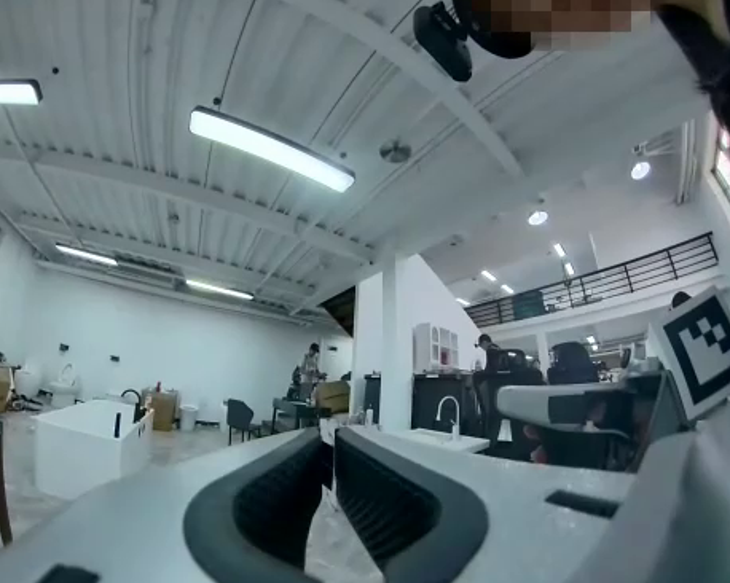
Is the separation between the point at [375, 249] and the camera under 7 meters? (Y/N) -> Y
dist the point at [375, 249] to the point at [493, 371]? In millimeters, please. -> 1940 millimeters
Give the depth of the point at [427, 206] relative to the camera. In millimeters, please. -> 2340 millimeters
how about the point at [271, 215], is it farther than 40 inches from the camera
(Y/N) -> Y
